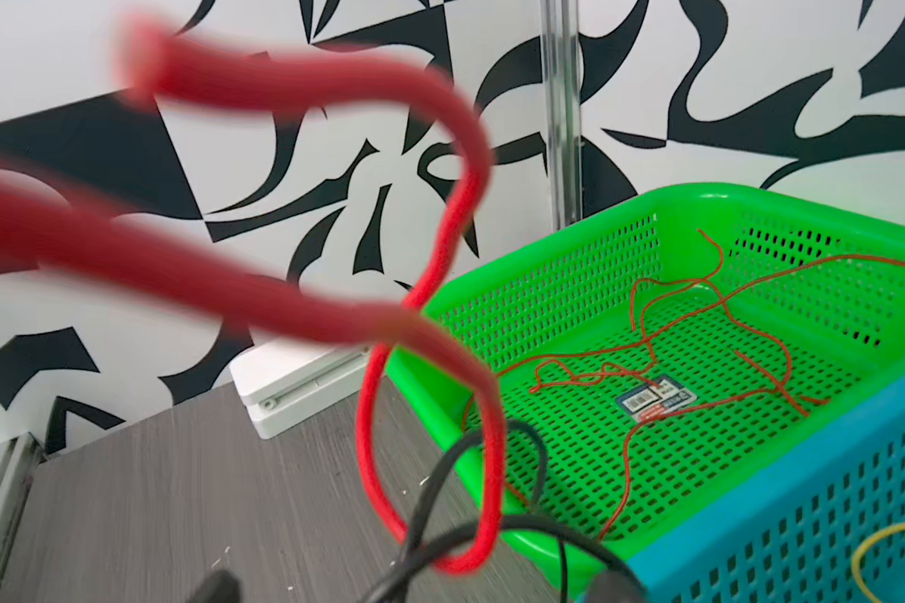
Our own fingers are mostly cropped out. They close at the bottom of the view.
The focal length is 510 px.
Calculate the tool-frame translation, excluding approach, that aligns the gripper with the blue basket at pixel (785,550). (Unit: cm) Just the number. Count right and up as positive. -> [16.3, -10.9]
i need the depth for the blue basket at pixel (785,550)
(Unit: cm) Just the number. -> 23.0
